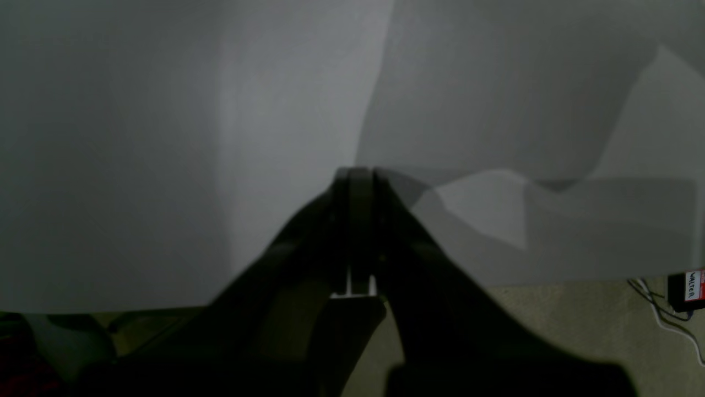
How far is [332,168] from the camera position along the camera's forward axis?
0.423ft

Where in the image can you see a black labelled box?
(688, 288)

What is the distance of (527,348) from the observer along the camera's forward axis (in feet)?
0.170
